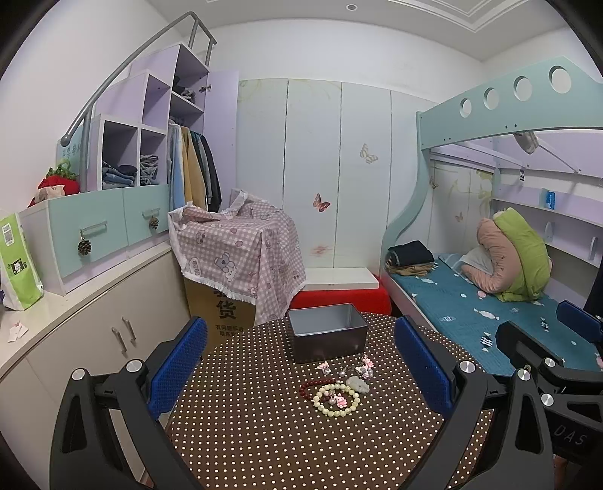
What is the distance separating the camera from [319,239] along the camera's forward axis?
1771mm

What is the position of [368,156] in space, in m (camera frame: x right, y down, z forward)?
(0.495, -0.718, 1.596)

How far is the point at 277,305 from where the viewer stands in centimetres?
102.6

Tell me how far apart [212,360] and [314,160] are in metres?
1.516

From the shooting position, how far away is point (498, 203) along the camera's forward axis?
5.101ft

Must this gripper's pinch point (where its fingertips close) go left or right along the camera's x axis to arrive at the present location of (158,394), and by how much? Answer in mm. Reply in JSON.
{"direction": "left", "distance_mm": 49}

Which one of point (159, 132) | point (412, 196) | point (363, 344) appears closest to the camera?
point (363, 344)

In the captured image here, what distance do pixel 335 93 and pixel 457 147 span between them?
1.097m

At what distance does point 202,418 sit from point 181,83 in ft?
6.640

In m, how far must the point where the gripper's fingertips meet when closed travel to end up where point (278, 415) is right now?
0.267

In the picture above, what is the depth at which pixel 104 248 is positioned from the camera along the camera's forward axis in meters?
0.624

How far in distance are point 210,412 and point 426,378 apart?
348mm

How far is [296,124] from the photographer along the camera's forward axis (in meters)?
1.523

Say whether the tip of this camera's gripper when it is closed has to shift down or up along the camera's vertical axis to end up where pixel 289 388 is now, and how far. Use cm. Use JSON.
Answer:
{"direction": "down", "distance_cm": 19.3}

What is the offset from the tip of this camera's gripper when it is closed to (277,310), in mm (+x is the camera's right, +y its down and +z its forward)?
(-110, 221, 893)

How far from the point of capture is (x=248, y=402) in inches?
12.24

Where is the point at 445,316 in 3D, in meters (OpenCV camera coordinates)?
(0.734, 0.328, 1.008)

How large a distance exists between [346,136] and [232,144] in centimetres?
82.8

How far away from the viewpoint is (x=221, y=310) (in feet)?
3.616

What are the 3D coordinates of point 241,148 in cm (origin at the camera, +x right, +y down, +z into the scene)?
(-45.1, -77.0, 155.7)

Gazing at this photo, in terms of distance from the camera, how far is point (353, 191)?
5.483 ft

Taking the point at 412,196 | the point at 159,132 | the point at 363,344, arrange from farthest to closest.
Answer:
1. the point at 412,196
2. the point at 159,132
3. the point at 363,344

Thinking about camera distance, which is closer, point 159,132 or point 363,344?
point 363,344

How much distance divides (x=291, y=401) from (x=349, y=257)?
61.42 inches

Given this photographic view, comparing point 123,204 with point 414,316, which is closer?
point 123,204

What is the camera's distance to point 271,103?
57.76 inches

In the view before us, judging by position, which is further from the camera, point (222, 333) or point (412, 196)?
point (412, 196)
